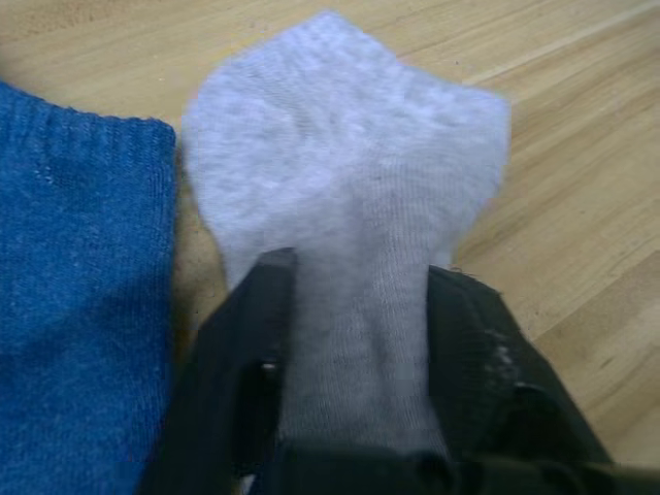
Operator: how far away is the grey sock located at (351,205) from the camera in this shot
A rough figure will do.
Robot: 10 cm.
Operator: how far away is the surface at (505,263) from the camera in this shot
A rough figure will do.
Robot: 14 cm.
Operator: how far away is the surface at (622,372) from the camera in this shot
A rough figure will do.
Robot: 13 cm.
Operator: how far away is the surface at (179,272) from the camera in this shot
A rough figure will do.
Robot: 11 cm.
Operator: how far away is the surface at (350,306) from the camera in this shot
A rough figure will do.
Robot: 9 cm.
